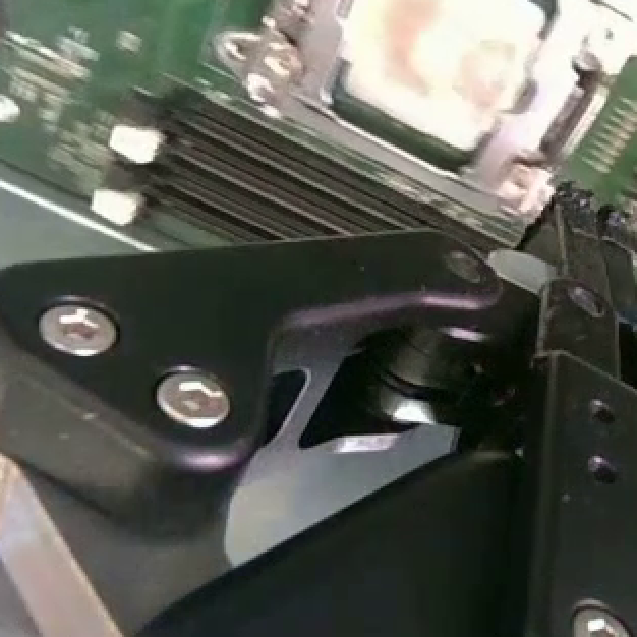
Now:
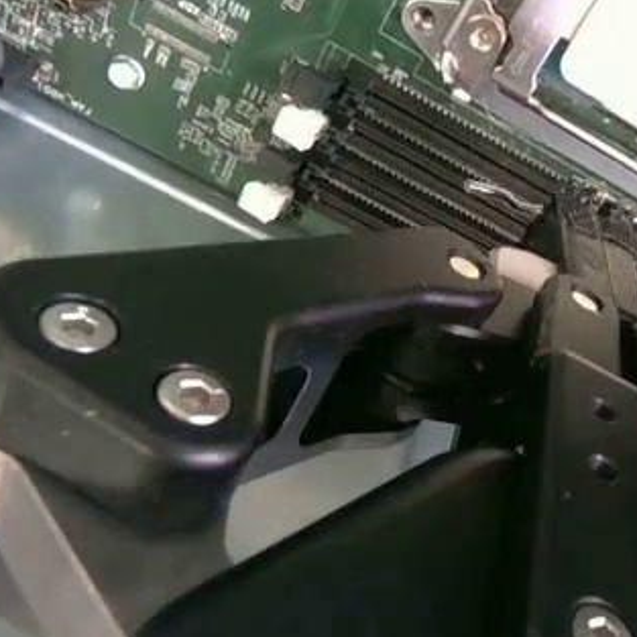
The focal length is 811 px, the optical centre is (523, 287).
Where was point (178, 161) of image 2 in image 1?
[51, 179]
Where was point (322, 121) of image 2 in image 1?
[159, 138]
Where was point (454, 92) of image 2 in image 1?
[266, 108]
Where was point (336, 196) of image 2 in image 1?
[181, 200]
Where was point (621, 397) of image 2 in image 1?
on the gripper
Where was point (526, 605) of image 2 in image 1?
on the gripper
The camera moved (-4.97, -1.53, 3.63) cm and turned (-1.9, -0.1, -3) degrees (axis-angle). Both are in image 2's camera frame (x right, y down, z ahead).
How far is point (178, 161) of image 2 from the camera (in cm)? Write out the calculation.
Same point in image 1: (51, 179)
Lens distortion: small
With the camera's turn undone = (51, 179) rotated by (1.9, 0.1, 3) degrees = (57, 127)
Shift in x = 57 − 178 = -121 px
Pixels from centre = 57 − 523 = -466 px
Depth = (focal length × move right − pixels from centre × move ahead) / shift = (811 × (-4.97) − (-466) × 3.63) / (-121) = (-4030.67 − (-1691.58)) / (-121) = -2339.09 / (-121) = 19.3 cm
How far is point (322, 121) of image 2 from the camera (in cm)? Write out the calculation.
Same point in image 1: (159, 138)
Lens distortion: small
With the camera's turn undone = (159, 138) rotated by (1.9, 0.1, 3) degrees = (167, 91)
Shift in x = 167 − 322 = -155 px
Pixels from centre = 167 − 523 = -356 px
Depth = (focal length × move right − pixels from centre × move ahead) / shift = (811 × (-4.97) − (-356) × 3.63) / (-155) = (-4030.67 − (-1292.28)) / (-155) = -2738.39 / (-155) = 17.7 cm
